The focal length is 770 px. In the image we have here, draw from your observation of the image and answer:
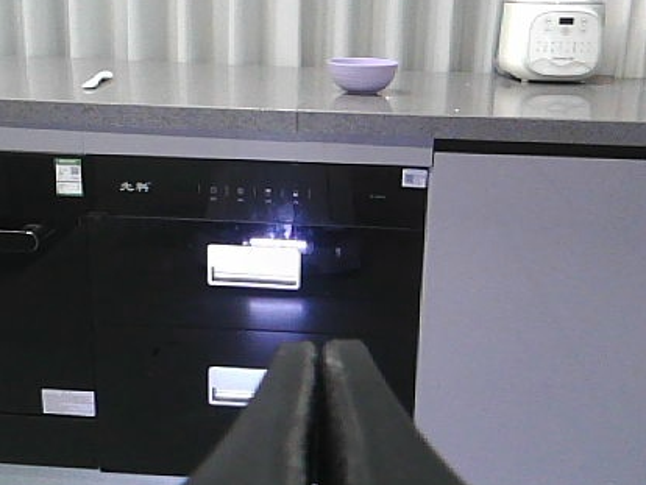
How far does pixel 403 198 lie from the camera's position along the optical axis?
1.286 meters

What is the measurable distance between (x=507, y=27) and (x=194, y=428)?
41.43 inches

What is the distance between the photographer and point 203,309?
1.378m

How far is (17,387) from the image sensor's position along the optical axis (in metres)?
1.452

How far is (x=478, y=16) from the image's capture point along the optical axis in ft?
5.927

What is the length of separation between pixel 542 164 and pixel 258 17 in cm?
89.1

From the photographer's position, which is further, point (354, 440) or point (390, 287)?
point (390, 287)

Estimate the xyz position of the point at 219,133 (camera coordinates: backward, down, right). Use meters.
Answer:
(-1.259, -0.179, -0.170)

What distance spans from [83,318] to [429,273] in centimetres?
62.1

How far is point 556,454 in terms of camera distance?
1432 millimetres

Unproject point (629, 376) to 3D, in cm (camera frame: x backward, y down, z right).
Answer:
(-136.8, 23.3, 53.3)

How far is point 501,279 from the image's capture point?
1.319m

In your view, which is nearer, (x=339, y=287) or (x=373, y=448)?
(x=373, y=448)

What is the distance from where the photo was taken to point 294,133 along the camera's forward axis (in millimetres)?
1249

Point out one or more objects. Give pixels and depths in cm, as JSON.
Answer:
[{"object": "white blender", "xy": [550, 3], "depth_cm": 156.6}]

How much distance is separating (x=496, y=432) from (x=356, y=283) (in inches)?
15.10

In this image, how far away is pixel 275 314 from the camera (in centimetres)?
137.3

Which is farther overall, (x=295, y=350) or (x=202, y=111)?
(x=202, y=111)
